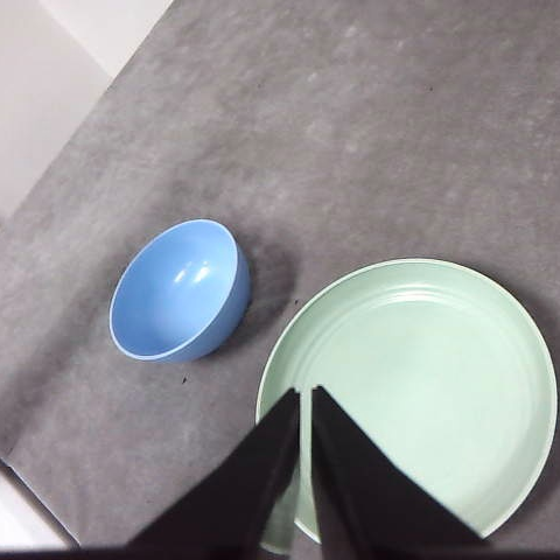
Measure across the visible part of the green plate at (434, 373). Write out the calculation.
Actual size ≈ 19.7 cm
Opposite edges: (257, 404), (557, 392)
Apparent size = √((557 − 257)² + (404 − 392)²) = 300 px
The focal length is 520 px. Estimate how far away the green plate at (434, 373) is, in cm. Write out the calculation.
Distance from the camera = focal length × actual size ÷ apparent size = 520 × 19.7 ÷ 300 = 34.1 cm
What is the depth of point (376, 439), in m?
0.354
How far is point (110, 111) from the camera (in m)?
0.803
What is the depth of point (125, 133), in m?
0.745
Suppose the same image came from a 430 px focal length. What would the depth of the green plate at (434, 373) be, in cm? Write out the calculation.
Distance from the camera = focal length × actual size ÷ apparent size = 430 × 19.7 ÷ 300 = 28.2 cm
